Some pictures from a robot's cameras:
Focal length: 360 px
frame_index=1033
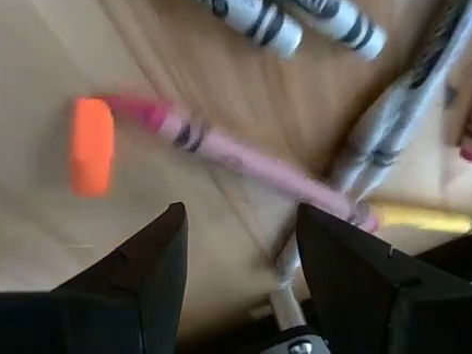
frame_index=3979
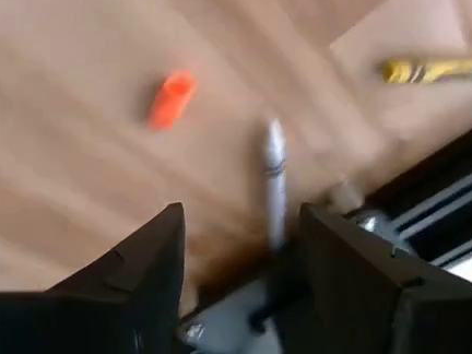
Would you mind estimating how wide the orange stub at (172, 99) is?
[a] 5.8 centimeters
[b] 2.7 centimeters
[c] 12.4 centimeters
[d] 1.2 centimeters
d

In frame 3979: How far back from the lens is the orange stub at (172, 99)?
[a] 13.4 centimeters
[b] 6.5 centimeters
a

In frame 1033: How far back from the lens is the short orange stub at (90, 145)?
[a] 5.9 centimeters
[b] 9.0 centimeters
b

